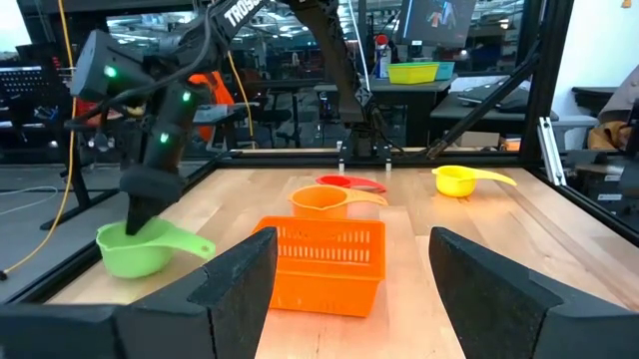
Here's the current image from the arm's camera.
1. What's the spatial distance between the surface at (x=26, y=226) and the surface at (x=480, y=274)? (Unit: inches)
130.6
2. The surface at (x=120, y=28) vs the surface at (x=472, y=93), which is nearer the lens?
surface at (x=472, y=93)
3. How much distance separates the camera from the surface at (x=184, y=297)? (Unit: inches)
2.4
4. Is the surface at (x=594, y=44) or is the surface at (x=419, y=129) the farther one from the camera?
surface at (x=594, y=44)
